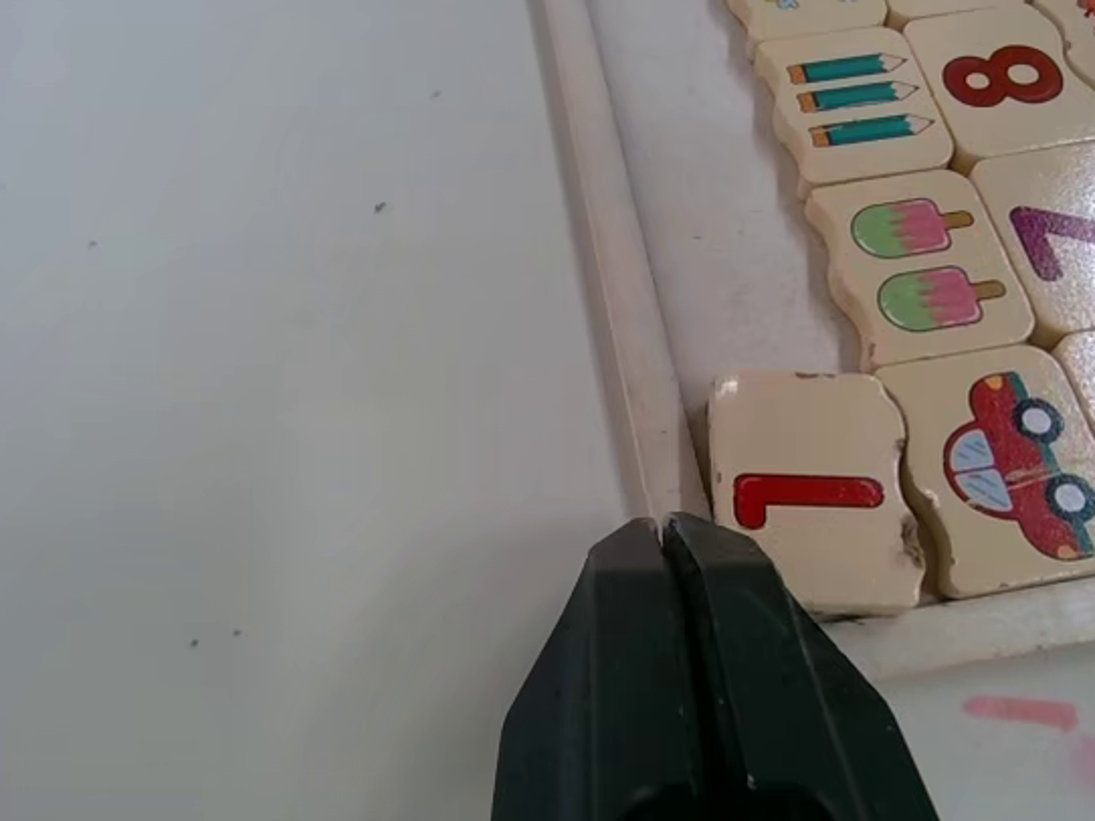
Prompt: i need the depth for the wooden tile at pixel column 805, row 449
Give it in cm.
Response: The depth is 11.2 cm.

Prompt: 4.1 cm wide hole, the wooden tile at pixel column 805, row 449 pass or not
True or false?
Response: true

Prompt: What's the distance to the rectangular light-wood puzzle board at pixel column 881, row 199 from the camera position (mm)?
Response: Somewhere near 131 mm.

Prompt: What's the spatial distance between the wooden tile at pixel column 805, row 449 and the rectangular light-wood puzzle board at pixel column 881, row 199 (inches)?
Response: roughly 1.9 in

